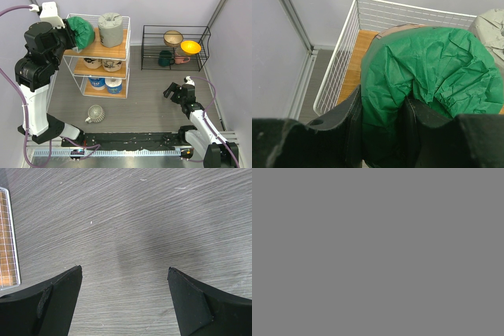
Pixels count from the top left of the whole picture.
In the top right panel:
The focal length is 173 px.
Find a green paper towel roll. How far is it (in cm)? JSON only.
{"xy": [439, 70], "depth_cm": 10.7}
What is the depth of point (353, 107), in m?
0.094
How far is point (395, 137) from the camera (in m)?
0.110
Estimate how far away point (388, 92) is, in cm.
10.2
